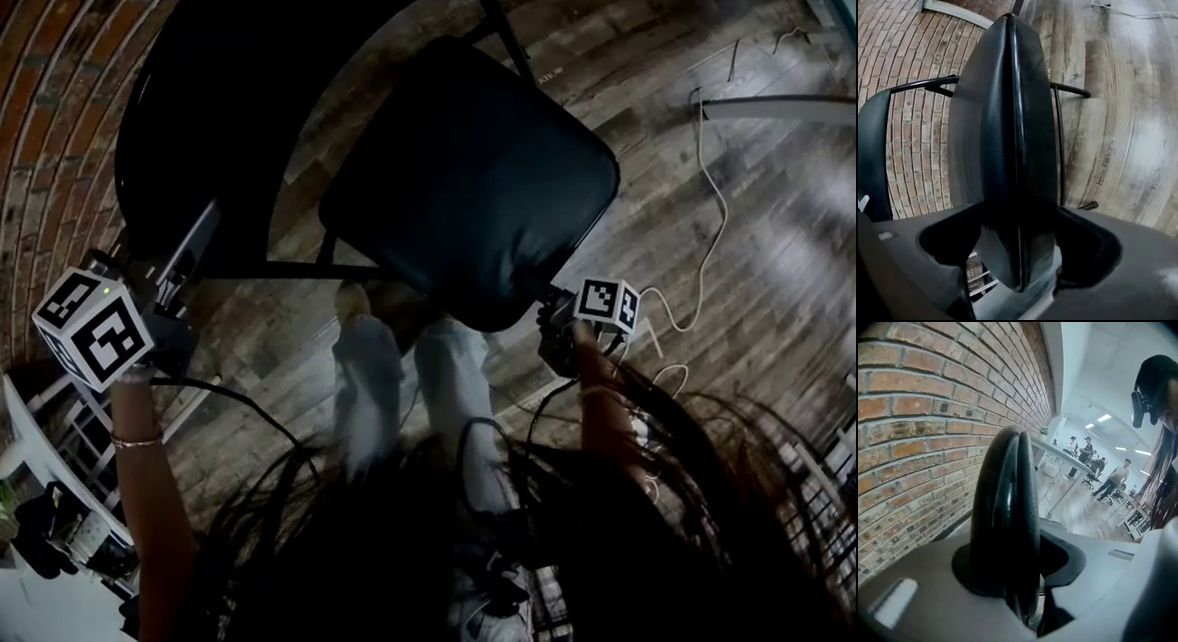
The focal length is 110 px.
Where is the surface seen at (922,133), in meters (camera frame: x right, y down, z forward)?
(-0.558, -0.147, 0.512)

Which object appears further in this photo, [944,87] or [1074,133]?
[944,87]

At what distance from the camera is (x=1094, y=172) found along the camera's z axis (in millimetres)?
368

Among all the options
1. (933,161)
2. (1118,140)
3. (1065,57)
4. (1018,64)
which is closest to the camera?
(1018,64)

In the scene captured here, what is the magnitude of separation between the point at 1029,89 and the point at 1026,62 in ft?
0.10

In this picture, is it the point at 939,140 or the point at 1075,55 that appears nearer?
the point at 1075,55

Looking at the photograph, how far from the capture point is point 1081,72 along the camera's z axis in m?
0.35

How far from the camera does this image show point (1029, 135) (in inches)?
3.21

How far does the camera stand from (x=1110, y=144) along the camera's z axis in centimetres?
32.0

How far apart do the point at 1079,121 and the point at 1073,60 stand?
0.991ft

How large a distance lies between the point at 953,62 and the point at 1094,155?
911 mm

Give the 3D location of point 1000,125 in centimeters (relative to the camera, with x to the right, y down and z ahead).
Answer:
(-1.4, -2.7, 8.1)

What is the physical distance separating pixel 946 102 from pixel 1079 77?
726 mm

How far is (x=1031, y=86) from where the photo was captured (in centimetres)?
8.1

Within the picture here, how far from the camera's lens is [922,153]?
1.779ft

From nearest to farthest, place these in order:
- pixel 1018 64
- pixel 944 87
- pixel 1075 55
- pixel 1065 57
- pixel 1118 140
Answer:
pixel 1018 64 → pixel 1118 140 → pixel 1075 55 → pixel 1065 57 → pixel 944 87

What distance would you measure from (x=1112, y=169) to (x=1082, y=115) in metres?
0.23

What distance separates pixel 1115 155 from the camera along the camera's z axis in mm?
309

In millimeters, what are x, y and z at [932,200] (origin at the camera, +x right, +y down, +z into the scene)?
(-603, 297, 651)

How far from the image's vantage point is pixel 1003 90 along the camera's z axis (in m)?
0.08

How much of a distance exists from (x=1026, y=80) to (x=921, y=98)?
0.72 metres

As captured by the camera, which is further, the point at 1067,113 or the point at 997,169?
the point at 1067,113

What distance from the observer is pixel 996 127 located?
83mm
